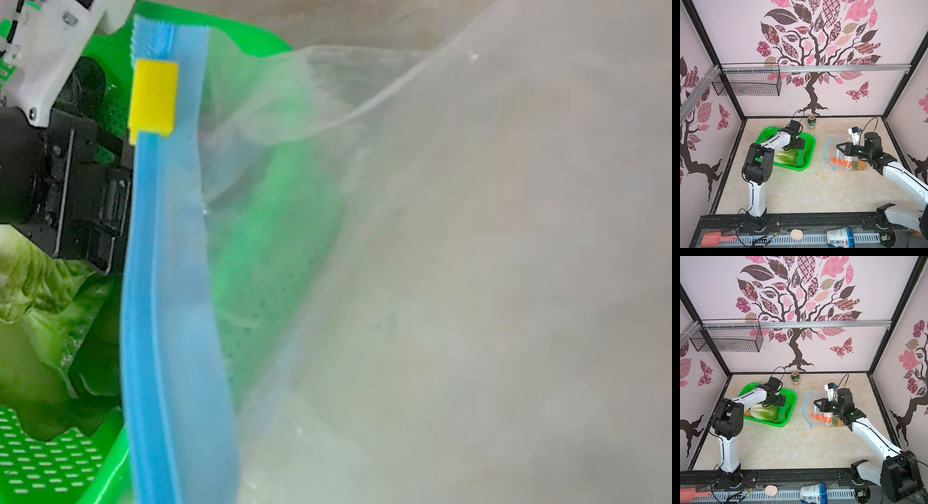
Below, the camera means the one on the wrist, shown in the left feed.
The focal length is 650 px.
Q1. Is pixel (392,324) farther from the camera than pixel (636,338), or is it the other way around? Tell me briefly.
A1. Pixel (392,324) sits farther back.

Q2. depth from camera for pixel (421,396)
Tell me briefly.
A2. Roughly 31 cm from the viewpoint.

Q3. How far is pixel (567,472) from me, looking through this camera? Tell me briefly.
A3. It's about 28 cm away.

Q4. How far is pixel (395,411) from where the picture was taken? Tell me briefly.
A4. It's about 32 cm away.

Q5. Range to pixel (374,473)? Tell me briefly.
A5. The depth is 31 cm.

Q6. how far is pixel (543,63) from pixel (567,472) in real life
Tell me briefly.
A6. I get 17 cm.

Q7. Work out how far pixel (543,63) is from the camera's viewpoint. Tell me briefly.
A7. Its depth is about 34 cm.

